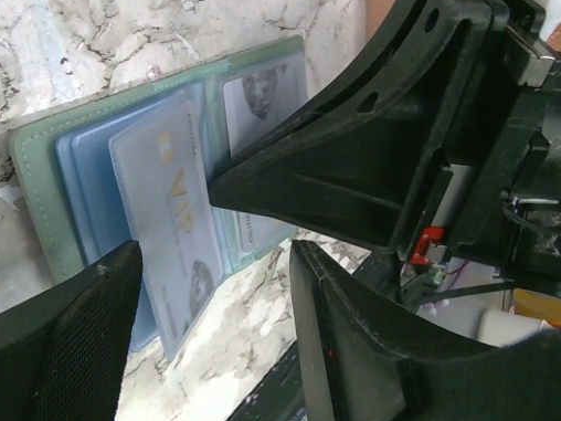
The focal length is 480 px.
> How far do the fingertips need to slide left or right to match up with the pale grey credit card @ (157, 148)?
23mm to the left
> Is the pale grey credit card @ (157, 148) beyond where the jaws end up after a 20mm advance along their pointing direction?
yes
